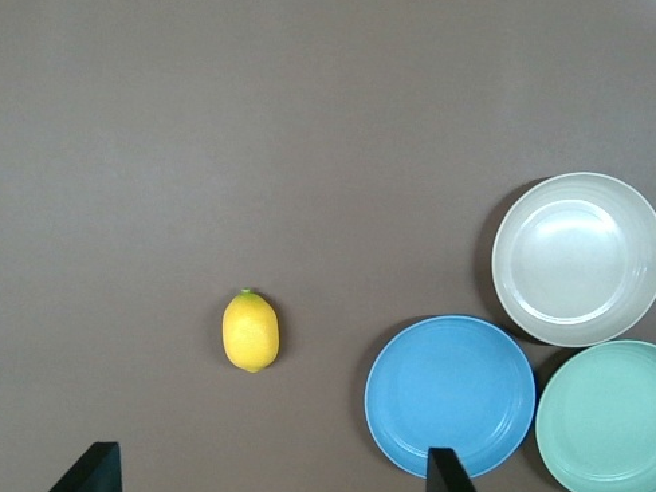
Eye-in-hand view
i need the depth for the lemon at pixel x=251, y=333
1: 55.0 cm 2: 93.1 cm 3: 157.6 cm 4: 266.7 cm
1
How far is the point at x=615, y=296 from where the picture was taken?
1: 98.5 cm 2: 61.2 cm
2
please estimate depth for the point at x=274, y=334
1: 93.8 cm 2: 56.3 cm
2
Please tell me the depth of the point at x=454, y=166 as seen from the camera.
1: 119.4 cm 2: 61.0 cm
2
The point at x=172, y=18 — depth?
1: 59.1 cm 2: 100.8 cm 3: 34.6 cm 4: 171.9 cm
1
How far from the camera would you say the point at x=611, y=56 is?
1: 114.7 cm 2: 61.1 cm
2
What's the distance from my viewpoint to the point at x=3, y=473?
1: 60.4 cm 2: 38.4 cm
1
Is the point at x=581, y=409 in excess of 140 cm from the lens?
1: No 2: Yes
1
